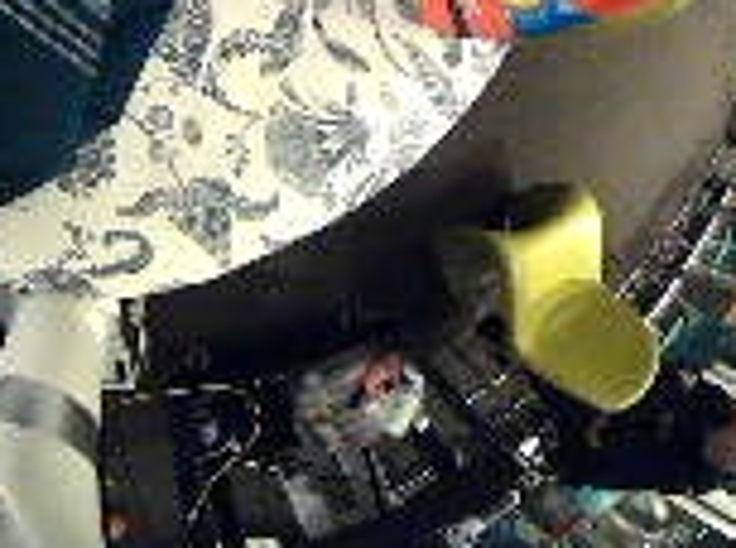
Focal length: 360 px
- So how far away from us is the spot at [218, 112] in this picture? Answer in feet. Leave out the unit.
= 0.8
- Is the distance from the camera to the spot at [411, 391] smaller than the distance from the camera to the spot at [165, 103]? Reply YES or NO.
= NO
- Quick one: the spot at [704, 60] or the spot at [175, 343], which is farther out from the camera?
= spot at [704, 60]
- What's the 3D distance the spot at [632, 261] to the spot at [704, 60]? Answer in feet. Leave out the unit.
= 6.3
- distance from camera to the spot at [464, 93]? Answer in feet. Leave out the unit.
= 1.0
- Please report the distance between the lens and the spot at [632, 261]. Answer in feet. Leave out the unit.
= 9.0
